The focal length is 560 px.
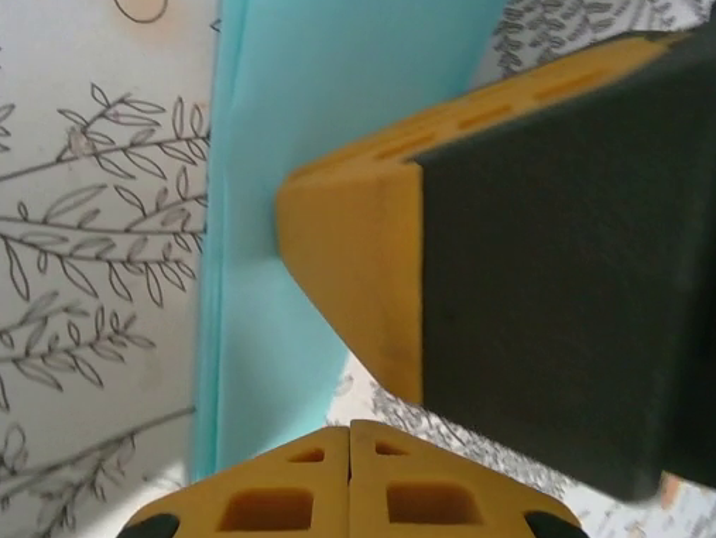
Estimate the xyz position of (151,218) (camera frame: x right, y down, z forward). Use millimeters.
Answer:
(-34, -8, 89)

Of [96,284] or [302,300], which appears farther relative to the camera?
[302,300]

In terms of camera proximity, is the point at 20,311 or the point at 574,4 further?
the point at 574,4

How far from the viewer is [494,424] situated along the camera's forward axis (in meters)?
0.08

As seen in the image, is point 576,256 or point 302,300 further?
point 302,300

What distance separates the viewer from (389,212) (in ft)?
0.23

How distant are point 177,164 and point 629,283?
2.71 inches

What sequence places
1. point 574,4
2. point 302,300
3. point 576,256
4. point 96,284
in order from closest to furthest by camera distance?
point 576,256 → point 96,284 → point 302,300 → point 574,4

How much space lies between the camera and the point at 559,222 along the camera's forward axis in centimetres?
6.3

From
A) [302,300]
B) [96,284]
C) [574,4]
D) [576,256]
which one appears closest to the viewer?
[576,256]

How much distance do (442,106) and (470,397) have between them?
0.06 meters

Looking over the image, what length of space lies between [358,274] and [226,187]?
1.28 inches

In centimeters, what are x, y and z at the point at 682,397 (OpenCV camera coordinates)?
(4.0, 1.6, 7.0)

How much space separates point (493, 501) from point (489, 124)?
0.148ft

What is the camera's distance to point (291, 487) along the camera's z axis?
0.237 ft

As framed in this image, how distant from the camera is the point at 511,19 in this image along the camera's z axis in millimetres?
134

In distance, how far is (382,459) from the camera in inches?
3.07

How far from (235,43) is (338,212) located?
0.04 meters

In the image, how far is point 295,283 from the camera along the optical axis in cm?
10.8

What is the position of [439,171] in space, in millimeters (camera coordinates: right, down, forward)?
(10, -11, 65)

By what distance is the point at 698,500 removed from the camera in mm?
258

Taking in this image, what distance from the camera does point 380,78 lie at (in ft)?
0.36

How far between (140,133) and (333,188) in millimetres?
33
